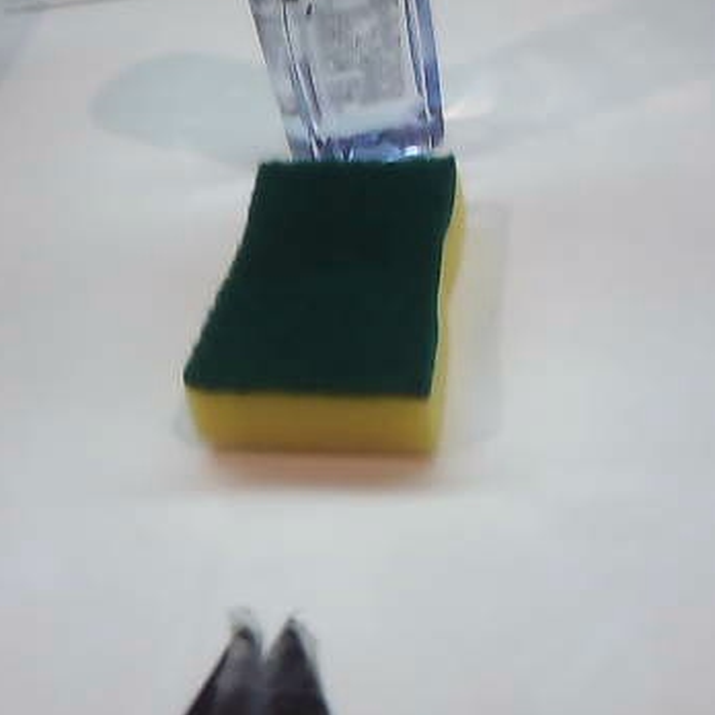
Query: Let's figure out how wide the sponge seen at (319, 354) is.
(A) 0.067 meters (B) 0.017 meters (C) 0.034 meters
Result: (A) 0.067 meters
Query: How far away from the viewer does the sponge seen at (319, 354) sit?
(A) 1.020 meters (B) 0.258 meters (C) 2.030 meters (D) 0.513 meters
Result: (B) 0.258 meters
